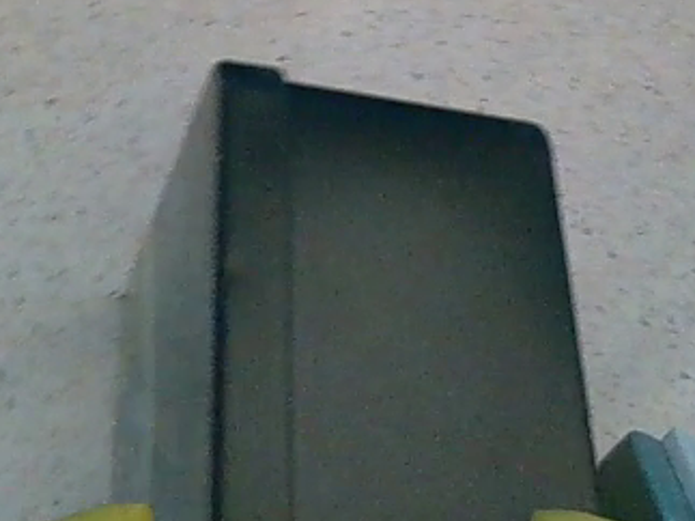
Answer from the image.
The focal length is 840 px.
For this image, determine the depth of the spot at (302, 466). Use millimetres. 160
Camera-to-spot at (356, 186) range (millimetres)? 185
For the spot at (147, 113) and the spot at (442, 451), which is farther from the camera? spot at (147, 113)
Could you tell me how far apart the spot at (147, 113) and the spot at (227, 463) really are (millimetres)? 249
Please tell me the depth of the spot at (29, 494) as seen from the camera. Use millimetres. 303
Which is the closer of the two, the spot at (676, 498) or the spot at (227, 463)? spot at (227, 463)
